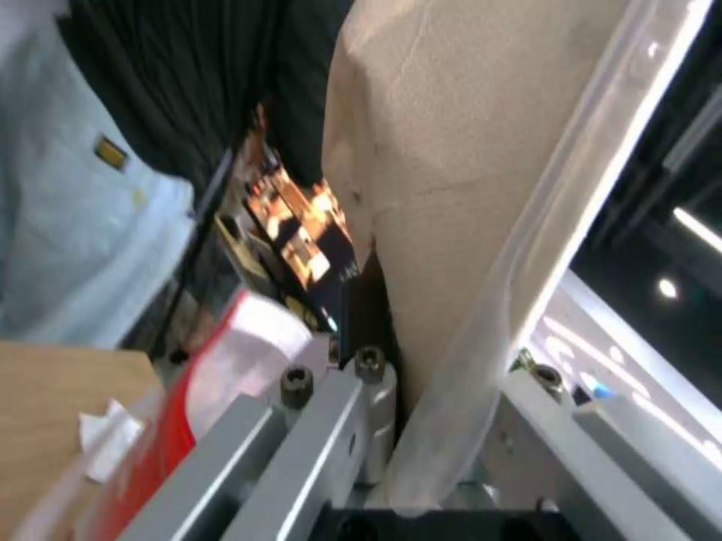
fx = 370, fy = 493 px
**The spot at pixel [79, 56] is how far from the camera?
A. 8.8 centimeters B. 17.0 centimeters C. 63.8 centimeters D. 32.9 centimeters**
C

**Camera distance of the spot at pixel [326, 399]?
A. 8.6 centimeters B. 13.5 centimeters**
A

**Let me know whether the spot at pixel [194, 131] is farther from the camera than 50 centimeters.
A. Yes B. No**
A

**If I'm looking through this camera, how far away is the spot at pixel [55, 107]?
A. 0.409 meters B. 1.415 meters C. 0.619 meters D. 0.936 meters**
C

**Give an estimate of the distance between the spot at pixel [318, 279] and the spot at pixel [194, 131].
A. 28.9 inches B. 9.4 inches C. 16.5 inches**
A

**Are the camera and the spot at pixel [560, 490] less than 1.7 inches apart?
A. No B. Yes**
A

